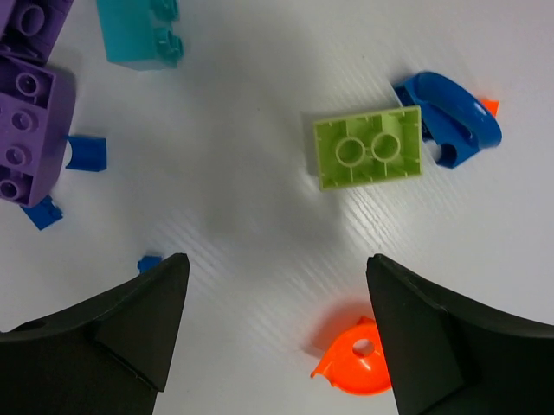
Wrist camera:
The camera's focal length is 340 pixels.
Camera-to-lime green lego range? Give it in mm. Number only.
151

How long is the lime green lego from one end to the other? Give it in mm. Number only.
47

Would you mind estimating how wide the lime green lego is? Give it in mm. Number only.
31

